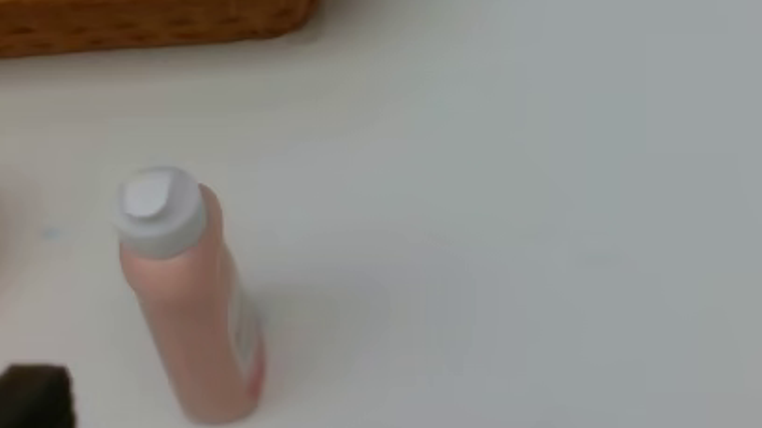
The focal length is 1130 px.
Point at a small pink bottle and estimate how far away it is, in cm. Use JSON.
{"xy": [176, 262], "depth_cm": 35.0}
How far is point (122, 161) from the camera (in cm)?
50.8
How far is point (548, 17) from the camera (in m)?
0.562
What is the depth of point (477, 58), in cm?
54.4
